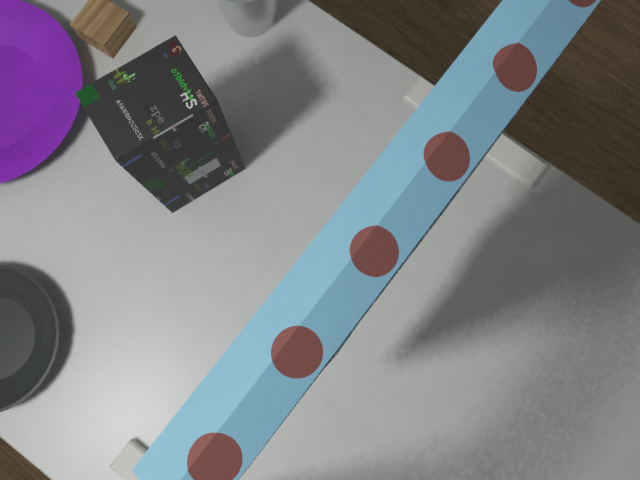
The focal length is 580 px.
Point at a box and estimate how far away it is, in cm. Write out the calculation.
Location: (164, 125)
Edge pixels: (114, 158), (215, 97)
Apparent size = √((215 − 114)² + (158 − 97)²) = 118 px
Actual size ≈ 8.6 cm
Depth = focal length × actual size / apparent size = 580 × 8.6 / 118 = 42.3 cm
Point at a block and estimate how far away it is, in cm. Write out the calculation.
Location: (104, 26)
Edge pixels: (90, 43), (117, 6)
Apparent size = √((117 − 90)² + (43 − 6)²) = 46 px
Actual size ≈ 4.8 cm
Depth = focal length × actual size / apparent size = 580 × 4.8 / 46 = 60.5 cm
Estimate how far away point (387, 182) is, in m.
0.156
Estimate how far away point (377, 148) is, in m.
0.602
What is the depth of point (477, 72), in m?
0.162
